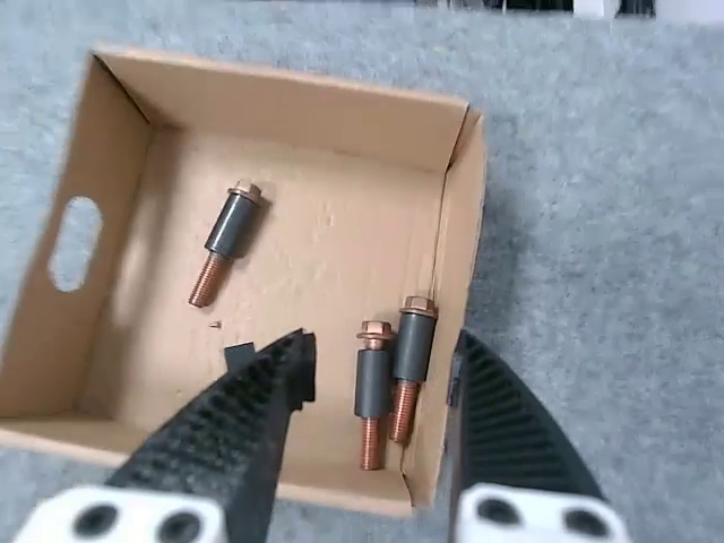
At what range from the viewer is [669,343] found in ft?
0.895

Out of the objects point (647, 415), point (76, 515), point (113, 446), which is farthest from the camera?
point (647, 415)

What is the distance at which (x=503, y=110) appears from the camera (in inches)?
11.82

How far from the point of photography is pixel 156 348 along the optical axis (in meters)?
0.278

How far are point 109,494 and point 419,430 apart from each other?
193mm

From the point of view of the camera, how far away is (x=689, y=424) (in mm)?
263

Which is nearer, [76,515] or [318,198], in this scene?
[76,515]

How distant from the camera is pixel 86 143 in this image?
0.256 metres

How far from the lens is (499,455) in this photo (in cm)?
9.1

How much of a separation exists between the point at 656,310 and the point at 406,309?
0.138m

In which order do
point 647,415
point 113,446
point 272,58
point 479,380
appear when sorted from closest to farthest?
1. point 479,380
2. point 113,446
3. point 647,415
4. point 272,58

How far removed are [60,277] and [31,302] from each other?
0.061 meters

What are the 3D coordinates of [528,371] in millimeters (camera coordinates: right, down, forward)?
(92, 56, 271)

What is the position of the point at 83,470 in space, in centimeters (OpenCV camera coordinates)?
(-14.2, 10.7, 26.9)

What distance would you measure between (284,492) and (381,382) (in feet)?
0.237

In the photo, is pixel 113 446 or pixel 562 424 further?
pixel 562 424

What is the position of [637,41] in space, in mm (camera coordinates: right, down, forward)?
(168, -133, 305)

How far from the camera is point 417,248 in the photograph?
0.280 metres

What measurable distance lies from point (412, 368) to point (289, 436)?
0.243 feet

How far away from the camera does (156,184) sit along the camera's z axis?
293 mm

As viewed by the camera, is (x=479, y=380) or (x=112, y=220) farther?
(x=112, y=220)

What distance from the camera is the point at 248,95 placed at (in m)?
0.254

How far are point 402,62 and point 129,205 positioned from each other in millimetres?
177
